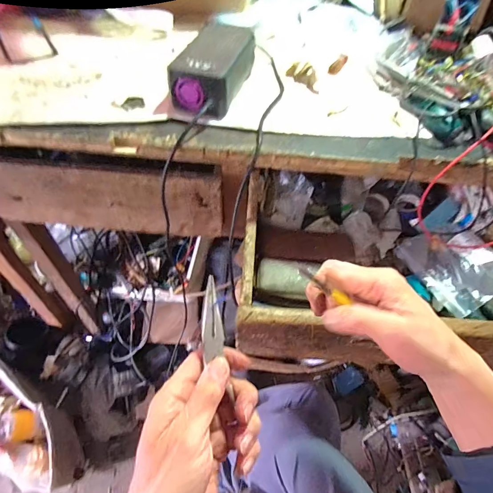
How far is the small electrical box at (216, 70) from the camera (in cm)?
48.6
